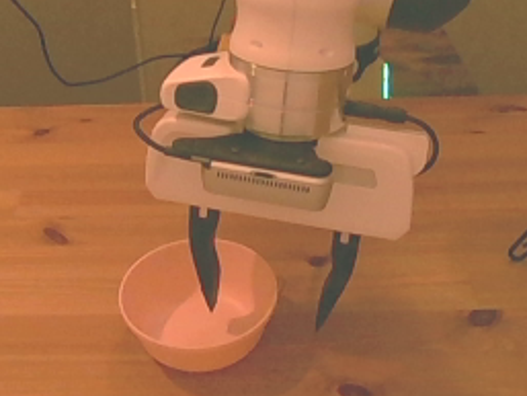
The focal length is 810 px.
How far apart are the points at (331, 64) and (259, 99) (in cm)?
5.2
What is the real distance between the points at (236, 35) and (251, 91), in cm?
3.9
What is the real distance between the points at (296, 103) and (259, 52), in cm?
4.2
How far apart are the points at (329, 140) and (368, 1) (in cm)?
10.9
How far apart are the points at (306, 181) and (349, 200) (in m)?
0.033
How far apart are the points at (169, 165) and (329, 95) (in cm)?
13.7
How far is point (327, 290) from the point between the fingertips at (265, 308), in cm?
6.0
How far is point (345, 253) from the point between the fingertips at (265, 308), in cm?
9.2
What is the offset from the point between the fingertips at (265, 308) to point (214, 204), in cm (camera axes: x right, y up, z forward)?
-4.1, 8.6, -3.8
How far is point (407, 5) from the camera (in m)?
0.584
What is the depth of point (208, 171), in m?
0.601
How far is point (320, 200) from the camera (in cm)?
58.6
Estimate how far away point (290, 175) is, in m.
0.585
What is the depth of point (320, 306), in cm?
62.9
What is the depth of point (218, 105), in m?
0.560
